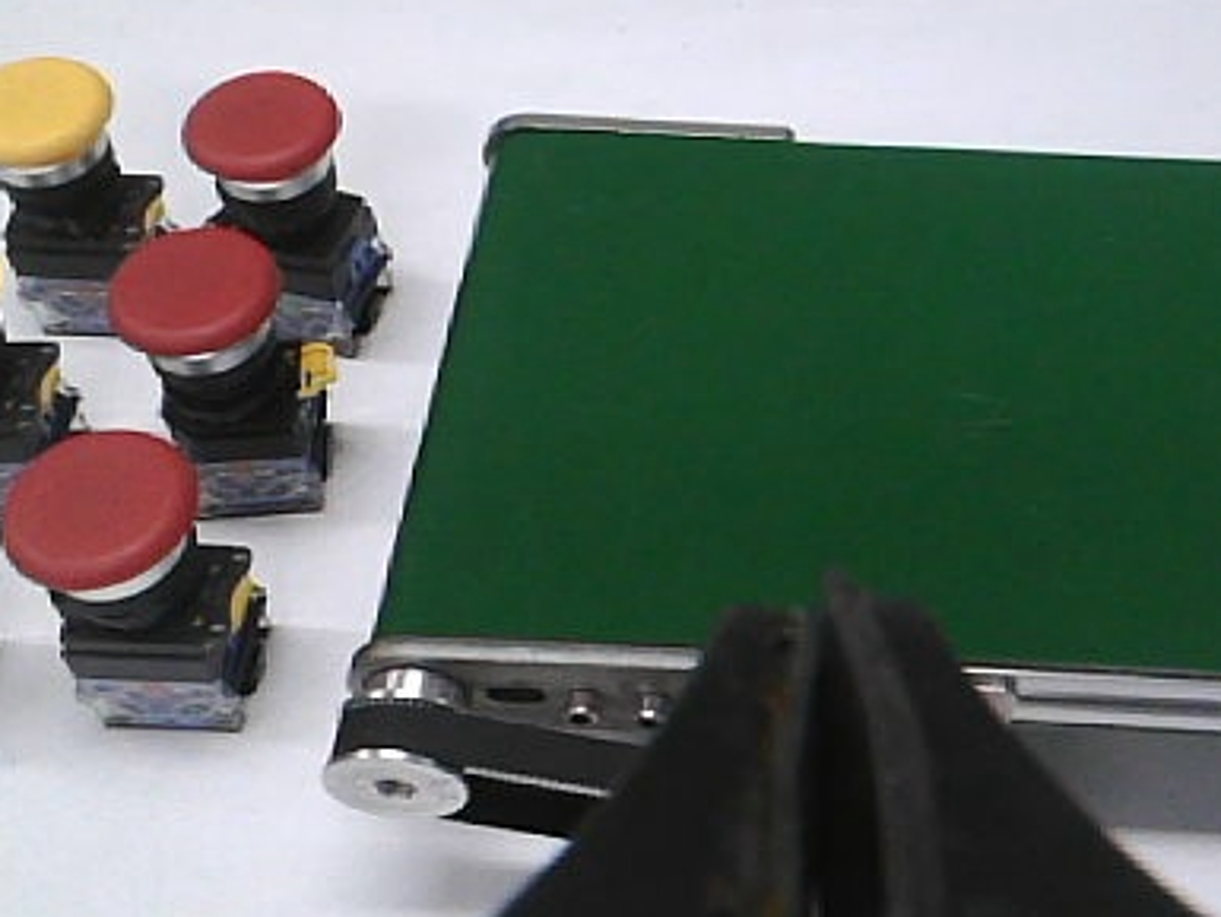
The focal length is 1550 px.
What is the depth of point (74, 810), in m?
0.35
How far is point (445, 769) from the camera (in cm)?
29.2
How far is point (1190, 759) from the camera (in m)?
0.37
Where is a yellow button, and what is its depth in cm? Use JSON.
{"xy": [30, 115], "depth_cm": 39.0}
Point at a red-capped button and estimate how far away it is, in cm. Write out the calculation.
Location: (99, 506)
Edge pixels: (4, 512), (195, 512)
Span in pixels = 195 − 4 = 191 px
Physical span ≈ 3.7 cm
Depth = focal length × physical span ÷ span in pixels = 1550 × 3.7 ÷ 191 = 30.0 cm
